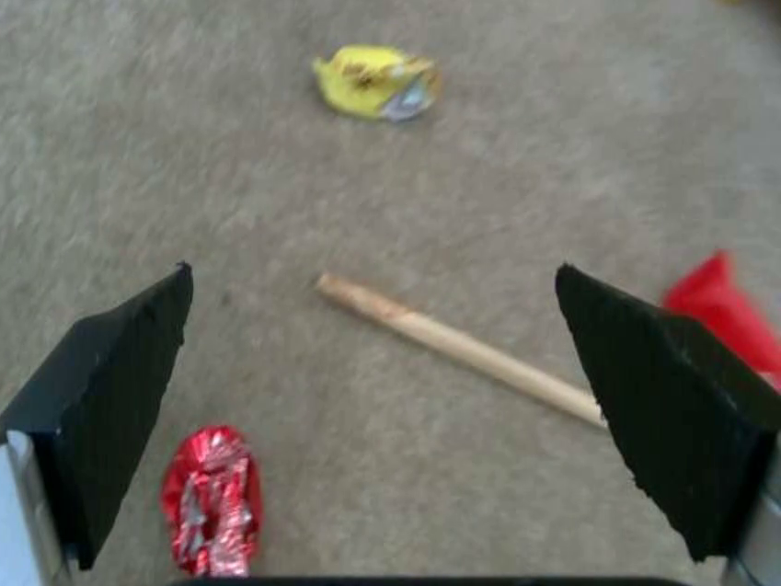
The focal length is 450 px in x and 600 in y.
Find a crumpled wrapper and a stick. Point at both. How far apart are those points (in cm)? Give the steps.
Crumpled wrapper: at (210, 499), depth ≈ 24.0 cm
Stick: at (459, 348), depth ≈ 33.2 cm
Offset in the image plane ≈ 16.7 cm
Depth offset = 33.2 − 24.0 = 9.2 cm
Straight-line distance = √(offset in the image plane² + depth offset²) = √(16.7² + 9.2²) = 19.1 cm
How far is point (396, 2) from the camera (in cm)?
46.5
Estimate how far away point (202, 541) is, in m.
0.237
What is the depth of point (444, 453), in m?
0.310
